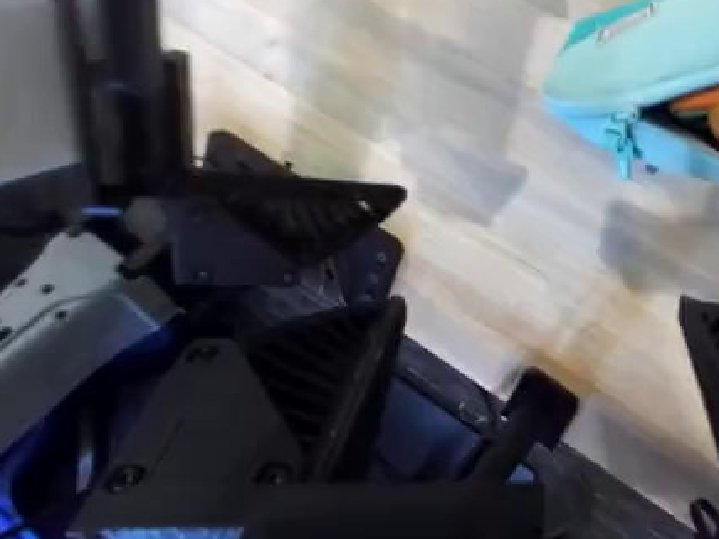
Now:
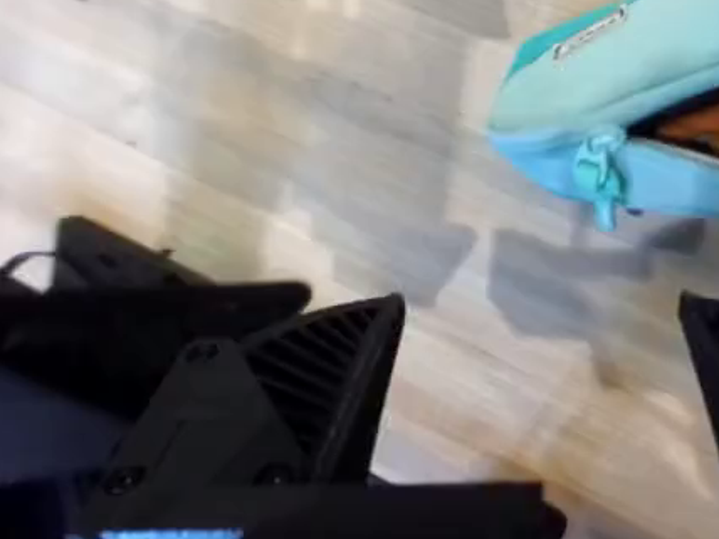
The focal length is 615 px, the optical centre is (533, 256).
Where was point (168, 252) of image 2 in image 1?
[290, 165]
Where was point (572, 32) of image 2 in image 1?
[613, 19]
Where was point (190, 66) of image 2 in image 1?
[319, 19]
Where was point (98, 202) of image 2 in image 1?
[239, 121]
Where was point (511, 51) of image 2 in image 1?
[567, 28]
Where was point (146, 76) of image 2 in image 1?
[285, 24]
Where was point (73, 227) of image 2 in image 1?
[218, 138]
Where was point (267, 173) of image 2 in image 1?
[372, 109]
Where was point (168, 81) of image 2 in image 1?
[302, 29]
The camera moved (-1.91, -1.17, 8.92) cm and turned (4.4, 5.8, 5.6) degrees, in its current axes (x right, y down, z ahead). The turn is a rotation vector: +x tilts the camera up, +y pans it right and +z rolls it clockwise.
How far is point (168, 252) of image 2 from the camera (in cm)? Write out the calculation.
In image 1: (290, 165)
Lens distortion: small
Without the rotation = (290, 165) rotated by (-4.4, -5.8, -5.6) degrees = (211, 238)
Parallax in x = 211 − 168 = 43 px
Pixels from centre = 211 − 533 = -322 px
Depth = (focal length × move right − pixels from centre × move ahead) / parallax = (615 × (-1.91) − (-322) × 8.92) / 43 = (-1174.65 − (-2872.24)) / 43 = 1697.59 / 43 = 39.5 cm
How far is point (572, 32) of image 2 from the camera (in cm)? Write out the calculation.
In image 1: (613, 19)
Lens distortion: small
Without the rotation = (613, 19) rotated by (-4.4, -5.8, -5.6) degrees = (529, 70)
Parallax in x = 529 − 572 = -43 px
Pixels from centre = 529 − 533 = -4 px
Depth = (focal length × move right − pixels from centre × move ahead) / parallax = (615 × (-1.91) − (-4) × 8.92) / (-43) = (-1174.65 − (-35.68)) / (-43) = -1138.97 / (-43) = 26.5 cm
